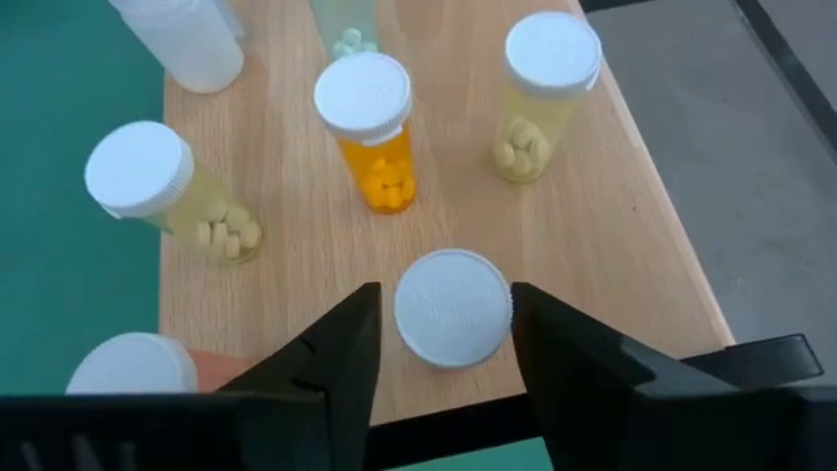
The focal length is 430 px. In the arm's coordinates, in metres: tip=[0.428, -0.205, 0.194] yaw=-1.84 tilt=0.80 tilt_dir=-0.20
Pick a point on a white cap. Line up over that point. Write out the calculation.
White cap: pixel (451, 293)
Where the gripper would land: (456, 306)
Offset right in the image ≈ -0.002 m
Offset up in the image ≈ -0.001 m
Image right, in the arm's axes = (cos(yaw), sin(yaw)) = (cos(-1.84), sin(-1.84)) = (-0.266, -0.964)
Image up, in the arm's axes = (-sin(yaw), cos(yaw)) = (0.964, -0.266)
Move = offset right × image right + offset up × image up = -0.002 × (-0.266, -0.964) + (-0.001) × (0.964, -0.266) = (0.000, 0.002) m
New position = tip + move = (0.428, -0.205) + (0.000, 0.002) = (0.428, -0.203) m
Distance to move = √(0.000² + 0.002²) = 0.002 m
Lined up before the move (within 0.02 m)? 0.002 < 0.02, so yes
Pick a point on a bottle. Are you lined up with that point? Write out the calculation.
Bottle: pixel (152, 185)
Where the gripper would land: (456, 306)
Offset right in the image ≈ -0.077 m
Offset up in the image ≈ 0.028 m
Image right, in the arm's axes = (cos(yaw), sin(yaw)) = (cos(-1.84), sin(-1.84)) = (-0.266, -0.964)
Image up, in the arm's axes = (-sin(yaw), cos(yaw)) = (0.964, -0.266)
Move = offset right × image right + offset up × image up = -0.077 × (-0.266, -0.964) + 0.028 × (0.964, -0.266) = (0.047, 0.067) m
New position = tip + move = (0.428, -0.205) + (0.047, 0.067) = (0.475, -0.138) m
Distance to move = √(0.047² + 0.067²) = 0.082 m
Lined up (within 0.02 m)? 0.082 ≥ 0.02, so no
